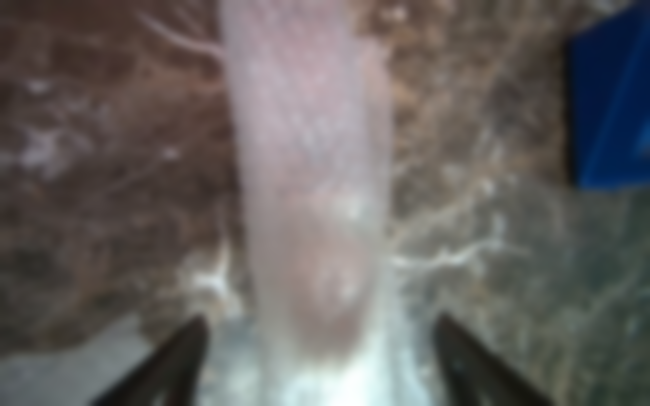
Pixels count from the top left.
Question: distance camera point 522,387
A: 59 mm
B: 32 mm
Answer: A: 59 mm

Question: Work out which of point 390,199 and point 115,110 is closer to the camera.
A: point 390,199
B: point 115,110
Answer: B: point 115,110

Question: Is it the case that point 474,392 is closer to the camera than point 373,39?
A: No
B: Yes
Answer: B: Yes

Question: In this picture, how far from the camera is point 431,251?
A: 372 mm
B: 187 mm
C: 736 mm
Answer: B: 187 mm

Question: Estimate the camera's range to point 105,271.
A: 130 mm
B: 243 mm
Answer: A: 130 mm

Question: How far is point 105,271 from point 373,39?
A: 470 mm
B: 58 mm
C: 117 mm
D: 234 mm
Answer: D: 234 mm

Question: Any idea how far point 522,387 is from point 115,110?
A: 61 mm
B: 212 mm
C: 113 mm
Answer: B: 212 mm

